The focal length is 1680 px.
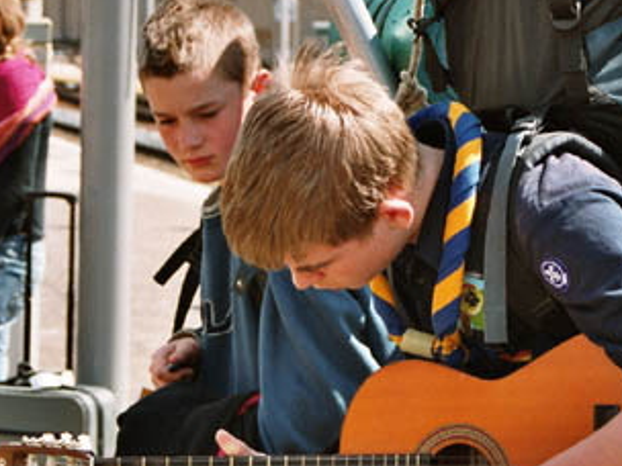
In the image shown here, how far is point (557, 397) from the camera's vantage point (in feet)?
7.18

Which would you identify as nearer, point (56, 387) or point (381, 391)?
point (381, 391)

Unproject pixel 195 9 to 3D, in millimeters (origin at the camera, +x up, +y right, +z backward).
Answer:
(433, -223, -3264)

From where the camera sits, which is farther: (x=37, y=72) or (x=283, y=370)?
(x=37, y=72)

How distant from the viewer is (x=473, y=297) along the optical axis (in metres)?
2.16

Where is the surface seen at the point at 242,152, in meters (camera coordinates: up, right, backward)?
(0.11, -0.09, -2.22)

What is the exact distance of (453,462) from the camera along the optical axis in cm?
234

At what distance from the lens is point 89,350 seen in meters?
4.85

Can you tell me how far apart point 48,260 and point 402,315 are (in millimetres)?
10083

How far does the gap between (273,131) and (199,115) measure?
1028 millimetres

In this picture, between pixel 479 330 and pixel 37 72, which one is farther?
pixel 37 72

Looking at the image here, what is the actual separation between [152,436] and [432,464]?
2.20 ft

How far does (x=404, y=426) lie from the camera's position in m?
2.37

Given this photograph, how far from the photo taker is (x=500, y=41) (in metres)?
2.35

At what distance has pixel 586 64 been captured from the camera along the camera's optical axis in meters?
2.21

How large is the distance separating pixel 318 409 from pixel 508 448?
1.35ft

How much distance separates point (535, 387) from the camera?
221 centimetres

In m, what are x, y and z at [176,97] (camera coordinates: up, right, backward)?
(0.26, -0.25, -3.18)

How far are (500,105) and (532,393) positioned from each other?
415mm

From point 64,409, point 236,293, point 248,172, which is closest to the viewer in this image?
point 248,172

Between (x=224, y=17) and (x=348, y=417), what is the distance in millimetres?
1132

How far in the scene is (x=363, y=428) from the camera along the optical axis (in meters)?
2.41

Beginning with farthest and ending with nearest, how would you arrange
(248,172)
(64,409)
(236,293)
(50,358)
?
1. (50,358)
2. (64,409)
3. (236,293)
4. (248,172)
